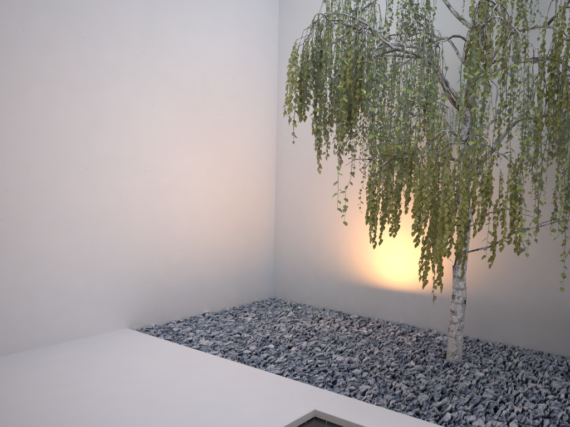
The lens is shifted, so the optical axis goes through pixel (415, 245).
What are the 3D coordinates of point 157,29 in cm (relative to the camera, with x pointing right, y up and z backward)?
(-202, 166, -360)

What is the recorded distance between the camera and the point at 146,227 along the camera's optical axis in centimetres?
368

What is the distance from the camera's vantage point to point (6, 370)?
9.03 ft

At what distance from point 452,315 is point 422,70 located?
1.66m

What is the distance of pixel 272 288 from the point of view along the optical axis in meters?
4.89

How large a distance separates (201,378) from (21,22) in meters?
2.48

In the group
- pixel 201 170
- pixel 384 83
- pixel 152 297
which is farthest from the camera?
pixel 201 170

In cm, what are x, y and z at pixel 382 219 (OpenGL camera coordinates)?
(-19, 14, -259)

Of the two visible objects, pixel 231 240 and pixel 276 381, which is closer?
pixel 276 381

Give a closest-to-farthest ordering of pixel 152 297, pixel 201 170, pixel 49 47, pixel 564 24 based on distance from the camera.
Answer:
pixel 564 24, pixel 49 47, pixel 152 297, pixel 201 170

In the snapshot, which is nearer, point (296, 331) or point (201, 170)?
point (296, 331)

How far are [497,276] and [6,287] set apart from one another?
3.29 meters

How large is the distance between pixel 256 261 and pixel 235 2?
2.38m

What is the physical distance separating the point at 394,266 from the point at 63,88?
106 inches

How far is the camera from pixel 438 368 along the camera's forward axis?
3.12 meters

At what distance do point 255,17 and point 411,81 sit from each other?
2454 mm

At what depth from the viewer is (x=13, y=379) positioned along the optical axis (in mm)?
2636

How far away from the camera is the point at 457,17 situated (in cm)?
305

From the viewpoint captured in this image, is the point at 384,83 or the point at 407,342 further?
the point at 407,342

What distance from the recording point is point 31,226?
303cm

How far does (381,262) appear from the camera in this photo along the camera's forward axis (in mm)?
4188

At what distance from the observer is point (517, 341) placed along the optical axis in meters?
3.60

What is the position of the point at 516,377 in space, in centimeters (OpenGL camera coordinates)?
(67, -86, -306)
